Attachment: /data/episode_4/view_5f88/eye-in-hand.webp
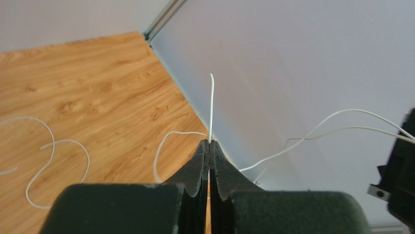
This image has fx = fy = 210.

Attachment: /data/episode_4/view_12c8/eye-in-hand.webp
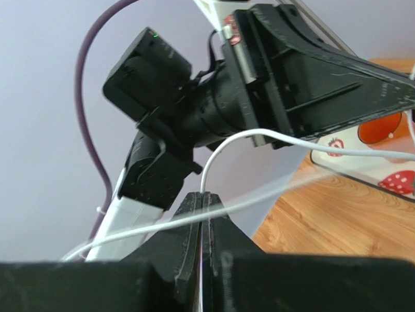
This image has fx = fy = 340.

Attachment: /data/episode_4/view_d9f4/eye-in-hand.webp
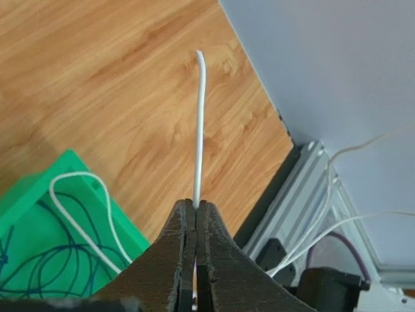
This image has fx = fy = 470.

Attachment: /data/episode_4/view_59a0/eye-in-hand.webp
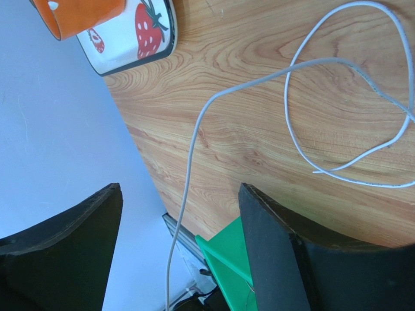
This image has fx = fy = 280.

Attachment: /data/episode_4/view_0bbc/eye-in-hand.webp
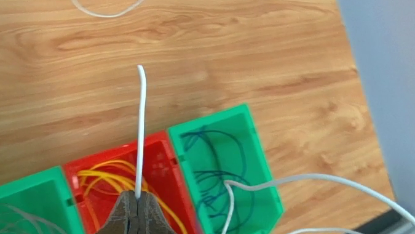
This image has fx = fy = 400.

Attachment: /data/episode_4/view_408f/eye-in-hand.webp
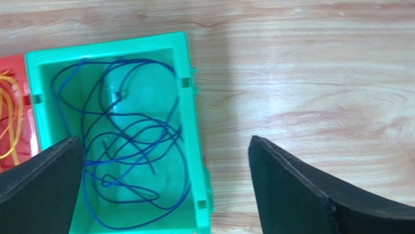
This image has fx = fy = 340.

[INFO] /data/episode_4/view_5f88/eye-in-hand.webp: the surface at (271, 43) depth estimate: 62 cm.
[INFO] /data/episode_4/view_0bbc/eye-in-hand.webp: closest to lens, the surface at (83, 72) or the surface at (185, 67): The surface at (83, 72).
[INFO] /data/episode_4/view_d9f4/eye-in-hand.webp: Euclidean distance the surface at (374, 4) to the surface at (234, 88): 21 cm.
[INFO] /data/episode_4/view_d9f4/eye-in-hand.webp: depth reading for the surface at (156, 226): 51 cm.
